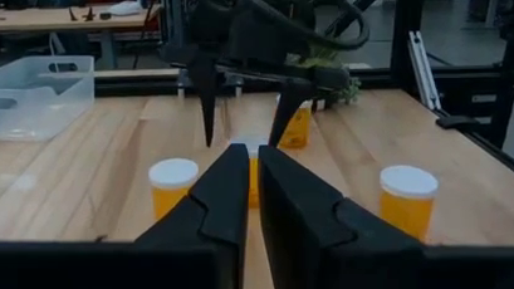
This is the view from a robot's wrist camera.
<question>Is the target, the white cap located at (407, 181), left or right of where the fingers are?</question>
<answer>right</answer>
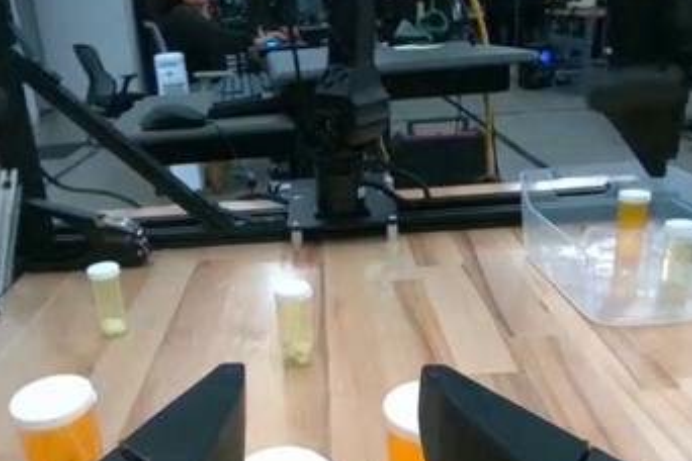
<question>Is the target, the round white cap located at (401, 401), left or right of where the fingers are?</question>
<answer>right</answer>
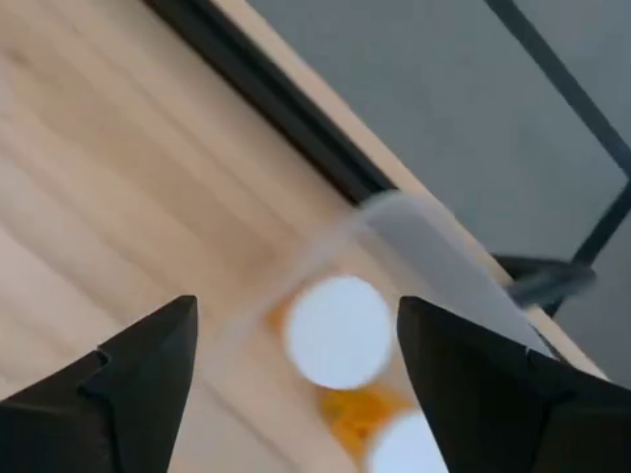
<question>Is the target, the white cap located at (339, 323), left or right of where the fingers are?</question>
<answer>right</answer>
